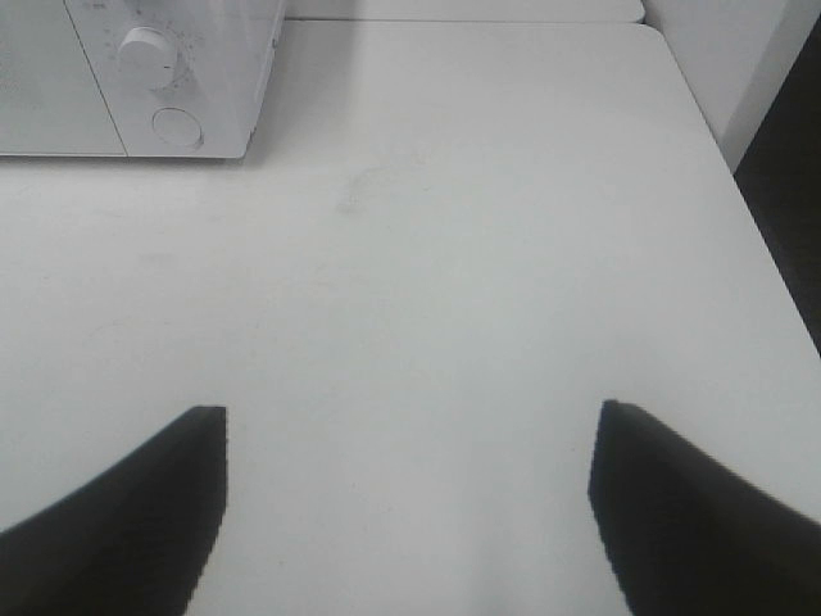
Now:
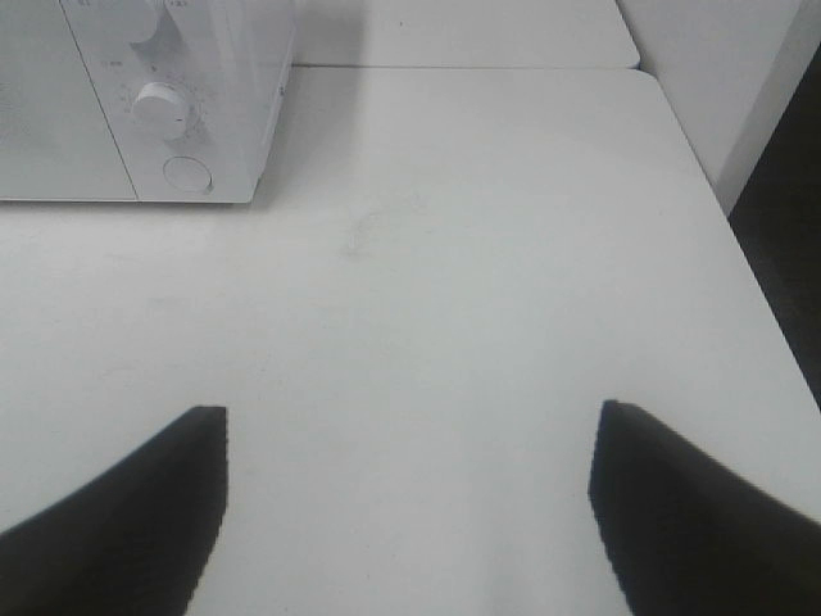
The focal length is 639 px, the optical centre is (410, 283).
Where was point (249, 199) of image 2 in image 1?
[241, 154]
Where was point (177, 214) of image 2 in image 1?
[167, 170]
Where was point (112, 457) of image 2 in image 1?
[102, 414]
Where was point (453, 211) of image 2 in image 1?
[452, 167]
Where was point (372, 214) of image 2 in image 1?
[369, 171]
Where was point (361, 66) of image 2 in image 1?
[355, 19]
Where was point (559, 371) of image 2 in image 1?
[560, 329]
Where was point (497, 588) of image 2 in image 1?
[496, 543]
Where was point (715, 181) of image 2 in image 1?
[721, 139]
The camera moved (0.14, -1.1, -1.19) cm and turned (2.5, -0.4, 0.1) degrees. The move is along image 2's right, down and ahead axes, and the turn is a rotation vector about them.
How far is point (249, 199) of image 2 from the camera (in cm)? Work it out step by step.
Same point in image 1: (241, 154)
Lens distortion: small
Without the rotation = (241, 154) rotated by (-2.5, 0.4, -0.1) degrees = (247, 183)
Shift in y = 183 − 199 = -16 px
Pixels from centre = 183 − 283 = -100 px
Depth = (focal length × move down − pixels from centre × move ahead) ÷ shift = (639 × (-1.1) − (-100) × (-1.19)) ÷ (-16) = (-702.9 − 119) ÷ (-16) = -821.9 ÷ (-16) = 51.4 cm
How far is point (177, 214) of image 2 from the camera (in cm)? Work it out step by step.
Same point in image 1: (167, 170)
Lens distortion: small
Without the rotation = (167, 170) rotated by (-2.5, 0.4, -0.1) degrees = (174, 199)
Shift in y = 199 − 214 = -15 px
Pixels from centre = 199 − 283 = -84 px
Depth = (focal length × move down − pixels from centre × move ahead) ÷ shift = (639 × (-1.1) − (-84) × (-1.19)) ÷ (-15) = (-702.9 − 99.96) ÷ (-15) = -802.86 ÷ (-15) = 53.5 cm
